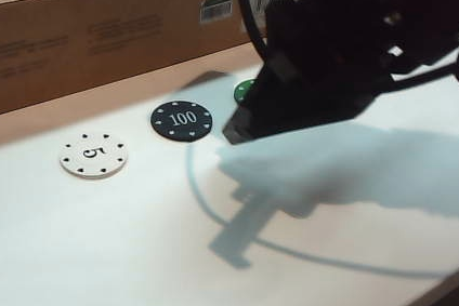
What's the grasp width for the white chip seen at (96, 155), in mm? Roughly is fine. 38 millimetres.
distance from the white chip seen at (96, 155) to the box seen at (10, 34), in mm? Roughly is fine. 84 millimetres.
